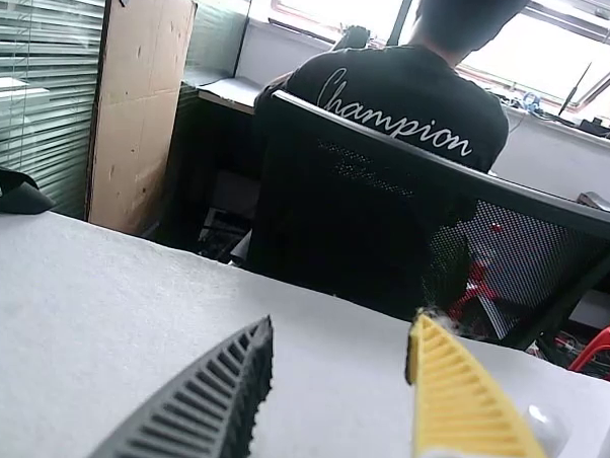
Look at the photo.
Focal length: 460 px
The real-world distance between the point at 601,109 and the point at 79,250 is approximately 2.67 metres.
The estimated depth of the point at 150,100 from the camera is 1.20 metres.
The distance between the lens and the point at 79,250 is 0.46 metres.
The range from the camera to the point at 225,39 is 1.79 metres.
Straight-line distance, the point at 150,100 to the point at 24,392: 1.03 metres.
